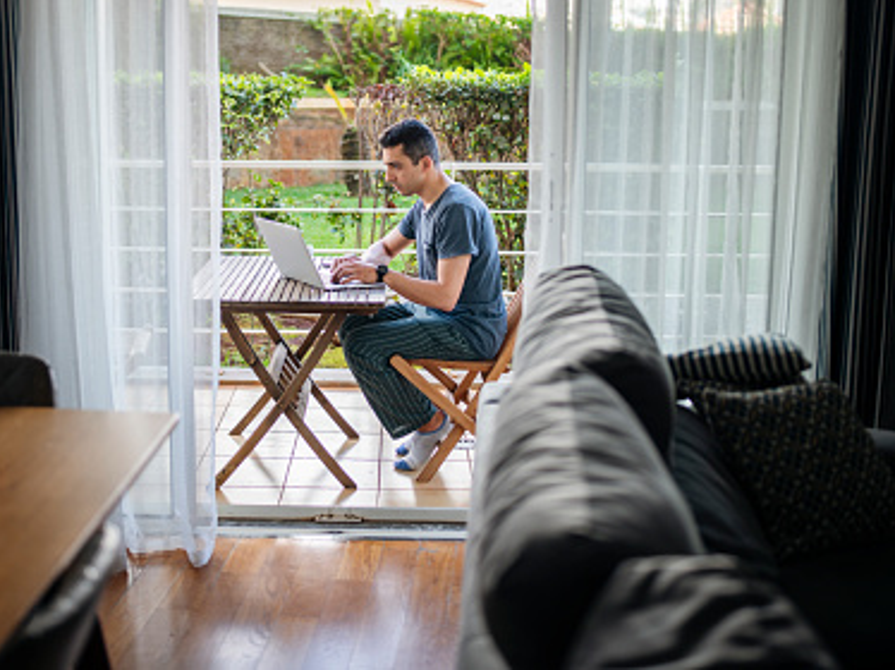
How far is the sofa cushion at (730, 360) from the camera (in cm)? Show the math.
Edge pixels: (669, 367), (806, 357)
Physical size ≈ 31.6 cm
Apparent size = √((806 − 669)² + (367 − 357)²) = 137 px
Focal length ≈ 1030 px
Distance from the camera = focal length × physical size / apparent size = 1030 × 31.6 / 137 = 237.6 cm
